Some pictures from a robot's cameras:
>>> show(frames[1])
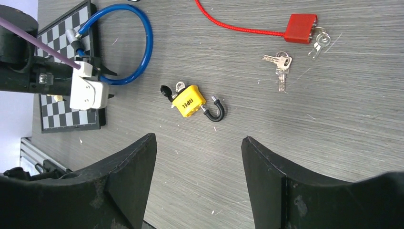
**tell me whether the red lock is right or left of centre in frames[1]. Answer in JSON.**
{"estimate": "right"}

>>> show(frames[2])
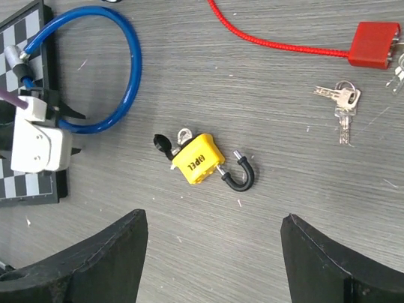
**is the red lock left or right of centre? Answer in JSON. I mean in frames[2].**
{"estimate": "right"}

